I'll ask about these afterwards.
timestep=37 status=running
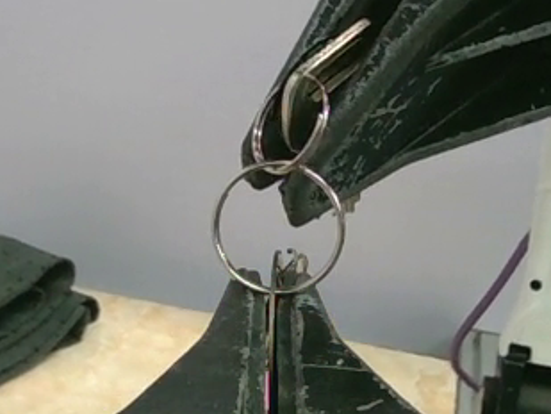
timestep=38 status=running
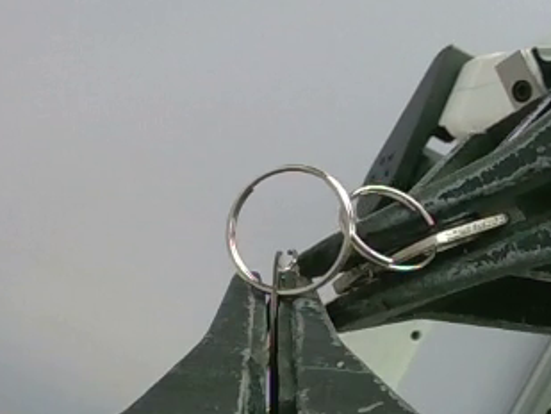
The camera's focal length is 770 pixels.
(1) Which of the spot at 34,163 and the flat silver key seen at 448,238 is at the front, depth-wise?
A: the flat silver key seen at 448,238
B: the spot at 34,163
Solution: A
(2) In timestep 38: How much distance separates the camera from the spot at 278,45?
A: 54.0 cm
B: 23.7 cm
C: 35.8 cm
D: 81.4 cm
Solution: D
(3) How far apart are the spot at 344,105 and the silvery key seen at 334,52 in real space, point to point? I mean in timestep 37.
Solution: 1.0 cm.
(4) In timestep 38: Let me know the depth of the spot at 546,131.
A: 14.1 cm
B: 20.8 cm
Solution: A
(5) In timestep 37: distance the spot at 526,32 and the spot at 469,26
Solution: 1.1 cm.
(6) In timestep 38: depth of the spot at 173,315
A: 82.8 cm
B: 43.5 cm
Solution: A
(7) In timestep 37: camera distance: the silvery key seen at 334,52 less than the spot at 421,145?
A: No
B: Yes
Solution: B
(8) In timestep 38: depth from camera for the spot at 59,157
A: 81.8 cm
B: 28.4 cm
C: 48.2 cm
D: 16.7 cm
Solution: A
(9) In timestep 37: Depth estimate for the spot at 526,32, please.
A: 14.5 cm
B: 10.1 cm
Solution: A
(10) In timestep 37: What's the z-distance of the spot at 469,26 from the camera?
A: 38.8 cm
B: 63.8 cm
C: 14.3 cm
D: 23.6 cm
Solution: C
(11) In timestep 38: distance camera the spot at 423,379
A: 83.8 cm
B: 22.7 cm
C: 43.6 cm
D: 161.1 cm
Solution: A
